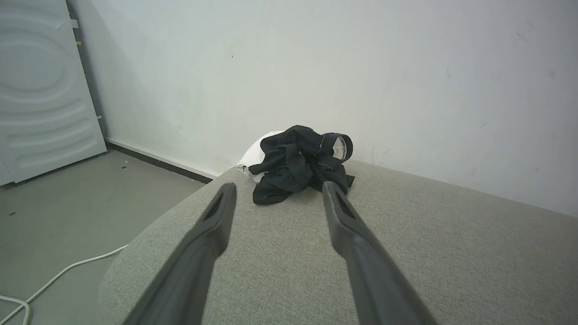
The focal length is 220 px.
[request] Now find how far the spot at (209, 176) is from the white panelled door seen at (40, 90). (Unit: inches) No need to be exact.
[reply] About 33 in.
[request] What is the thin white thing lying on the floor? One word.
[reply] Cable
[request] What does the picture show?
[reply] A gripper's two dark fingers reach over a grey speckled surface towards a crumpled black cloth item and something white by a pale wall.
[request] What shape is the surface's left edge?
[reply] It is curved.
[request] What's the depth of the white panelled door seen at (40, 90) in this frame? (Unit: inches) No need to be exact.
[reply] About 37 in.
